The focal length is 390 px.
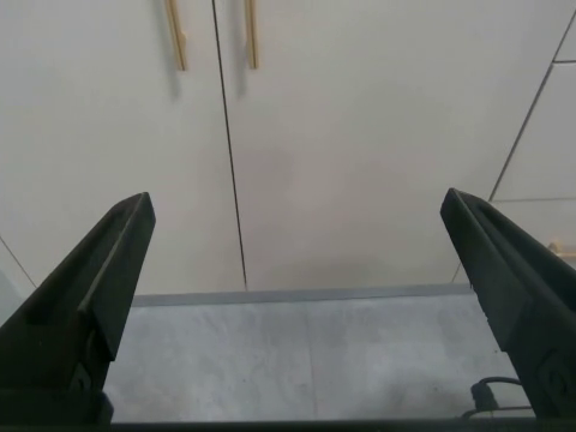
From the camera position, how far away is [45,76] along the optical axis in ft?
1.474

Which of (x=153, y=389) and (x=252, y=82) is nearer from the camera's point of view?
(x=252, y=82)

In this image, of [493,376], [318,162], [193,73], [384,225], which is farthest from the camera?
[493,376]

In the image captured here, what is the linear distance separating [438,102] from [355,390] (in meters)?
0.531

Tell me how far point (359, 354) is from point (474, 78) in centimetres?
54.7

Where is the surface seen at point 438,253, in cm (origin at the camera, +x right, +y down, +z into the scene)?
(27.1, 6.8, 71.2)

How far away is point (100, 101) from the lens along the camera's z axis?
0.475m

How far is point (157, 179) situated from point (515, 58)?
0.487 meters

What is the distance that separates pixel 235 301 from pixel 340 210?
14.91 inches

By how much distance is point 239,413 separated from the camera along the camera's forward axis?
0.704m

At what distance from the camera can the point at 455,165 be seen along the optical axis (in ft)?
1.882

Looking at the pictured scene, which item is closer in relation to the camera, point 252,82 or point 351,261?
point 252,82

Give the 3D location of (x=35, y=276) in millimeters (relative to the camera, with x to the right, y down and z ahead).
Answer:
(-473, 113, 702)

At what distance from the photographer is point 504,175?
0.593 meters

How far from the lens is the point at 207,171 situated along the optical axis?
55.6cm

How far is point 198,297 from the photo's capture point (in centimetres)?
85.4

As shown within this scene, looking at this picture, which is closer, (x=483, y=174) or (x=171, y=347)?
(x=483, y=174)

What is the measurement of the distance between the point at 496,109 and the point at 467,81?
0.065 m

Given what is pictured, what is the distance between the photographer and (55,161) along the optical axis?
531 mm

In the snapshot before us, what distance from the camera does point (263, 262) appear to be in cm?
70.3

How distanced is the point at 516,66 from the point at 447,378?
56.3cm

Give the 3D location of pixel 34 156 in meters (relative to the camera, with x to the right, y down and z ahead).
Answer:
(-0.353, -0.083, 0.524)

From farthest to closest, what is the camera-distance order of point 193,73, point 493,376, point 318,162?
point 493,376 → point 318,162 → point 193,73
